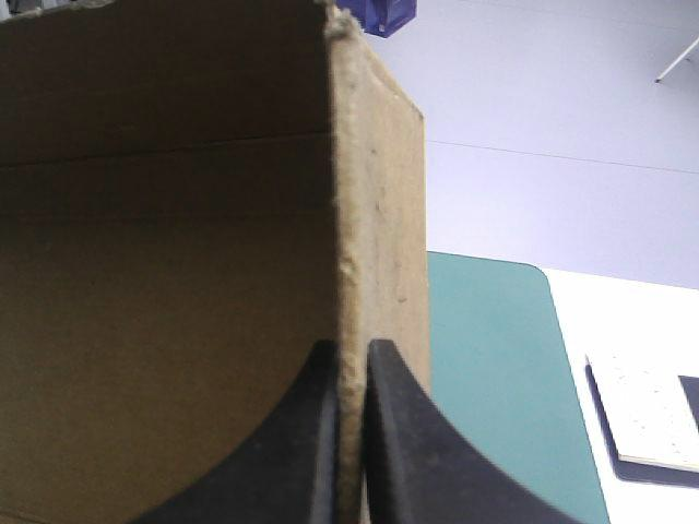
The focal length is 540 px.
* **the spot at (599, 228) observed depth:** 235 centimetres
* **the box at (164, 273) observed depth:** 26 centimetres
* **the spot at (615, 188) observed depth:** 258 centimetres
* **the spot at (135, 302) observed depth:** 27 centimetres
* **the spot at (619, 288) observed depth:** 113 centimetres
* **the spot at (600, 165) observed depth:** 273 centimetres
